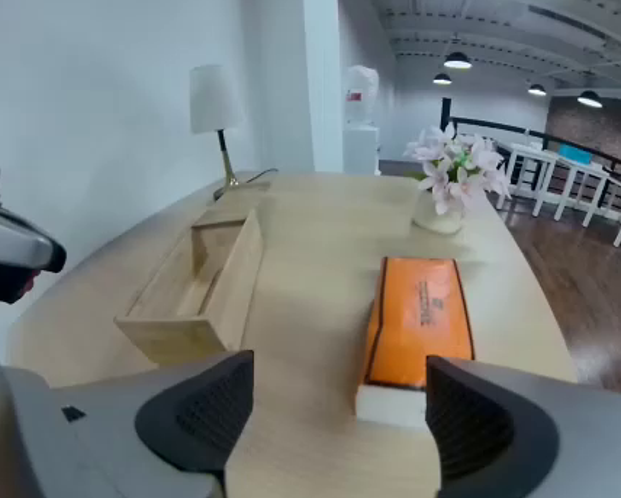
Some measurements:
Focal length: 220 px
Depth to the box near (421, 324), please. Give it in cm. Close to 15.1 cm.
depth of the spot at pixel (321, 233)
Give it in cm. Maybe 43.5 cm.
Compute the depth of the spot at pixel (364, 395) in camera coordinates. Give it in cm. 13.7 cm.
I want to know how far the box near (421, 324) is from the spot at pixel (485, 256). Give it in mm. Around 274 mm, point to point.
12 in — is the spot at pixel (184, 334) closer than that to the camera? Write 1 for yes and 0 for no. 1
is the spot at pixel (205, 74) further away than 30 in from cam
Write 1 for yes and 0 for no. 0
